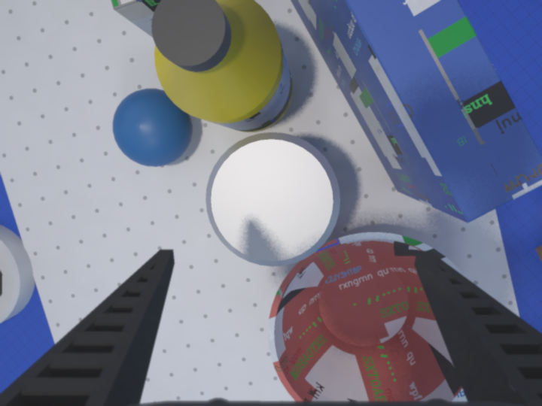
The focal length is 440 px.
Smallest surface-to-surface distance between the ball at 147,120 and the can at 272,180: 4.0 centimeters
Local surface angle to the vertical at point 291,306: 25 degrees
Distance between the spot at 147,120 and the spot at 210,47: 13.3 centimeters
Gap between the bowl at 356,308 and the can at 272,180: 0.6 centimeters
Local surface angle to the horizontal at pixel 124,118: 25 degrees
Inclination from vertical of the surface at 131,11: 0 degrees
